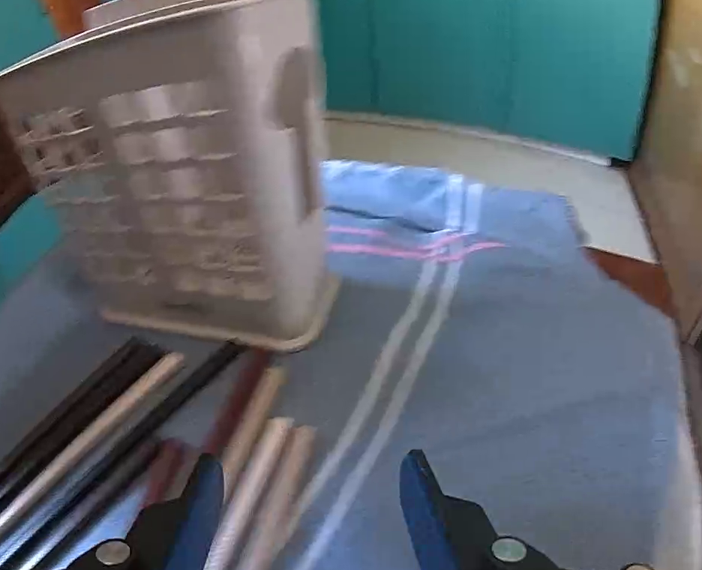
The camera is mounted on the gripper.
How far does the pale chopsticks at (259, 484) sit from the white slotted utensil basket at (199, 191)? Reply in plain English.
My estimate is 11.4 centimetres.

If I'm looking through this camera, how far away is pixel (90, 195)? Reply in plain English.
The camera is 18.1 centimetres from pixel (90, 195).

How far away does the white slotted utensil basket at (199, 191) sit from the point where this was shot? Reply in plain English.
Close to 16.8 centimetres.

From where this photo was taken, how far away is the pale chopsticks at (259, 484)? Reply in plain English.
About 16.0 centimetres.

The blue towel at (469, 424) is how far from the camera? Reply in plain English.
Depth: 17.5 centimetres.

